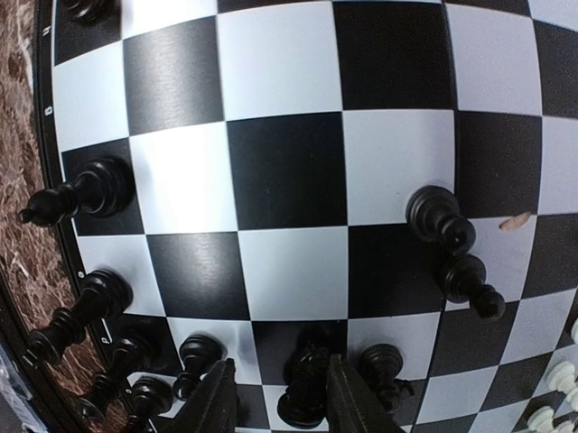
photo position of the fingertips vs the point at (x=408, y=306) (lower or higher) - Lower.
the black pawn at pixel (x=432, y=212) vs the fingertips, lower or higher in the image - Higher.
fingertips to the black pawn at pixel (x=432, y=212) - 6.9 cm.
